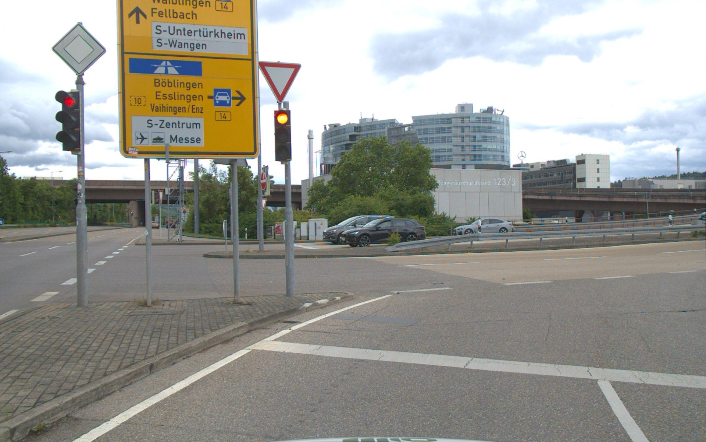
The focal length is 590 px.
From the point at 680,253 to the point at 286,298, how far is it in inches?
748

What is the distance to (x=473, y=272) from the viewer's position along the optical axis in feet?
55.7

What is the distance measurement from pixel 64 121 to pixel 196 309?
3.47m

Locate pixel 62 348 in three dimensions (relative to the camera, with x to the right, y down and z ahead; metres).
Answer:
(-3.15, 1.33, 6.32)

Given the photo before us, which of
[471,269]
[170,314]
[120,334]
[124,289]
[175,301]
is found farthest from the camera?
[471,269]

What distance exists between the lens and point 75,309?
9290 millimetres

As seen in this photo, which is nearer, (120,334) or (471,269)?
(120,334)

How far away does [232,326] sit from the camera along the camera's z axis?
758cm

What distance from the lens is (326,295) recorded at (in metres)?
11.3

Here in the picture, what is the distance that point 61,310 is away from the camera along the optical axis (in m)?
9.26

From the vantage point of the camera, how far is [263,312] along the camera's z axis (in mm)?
8828

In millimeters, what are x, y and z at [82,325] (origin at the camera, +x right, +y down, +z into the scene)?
(-3650, 1355, 7851)

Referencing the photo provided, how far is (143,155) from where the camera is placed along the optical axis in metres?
9.78

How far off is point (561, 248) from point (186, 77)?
21624mm

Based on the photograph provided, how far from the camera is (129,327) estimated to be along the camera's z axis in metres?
7.61

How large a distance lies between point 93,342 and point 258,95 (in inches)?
202

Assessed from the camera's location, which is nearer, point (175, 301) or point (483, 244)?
point (175, 301)

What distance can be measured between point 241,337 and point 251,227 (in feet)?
156

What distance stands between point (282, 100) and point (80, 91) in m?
3.49

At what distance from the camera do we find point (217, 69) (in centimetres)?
1008

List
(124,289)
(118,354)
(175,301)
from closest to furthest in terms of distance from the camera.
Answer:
(118,354) → (175,301) → (124,289)

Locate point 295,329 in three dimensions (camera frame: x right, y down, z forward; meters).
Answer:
(-0.87, 1.46, 8.11)

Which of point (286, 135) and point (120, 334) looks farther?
point (286, 135)
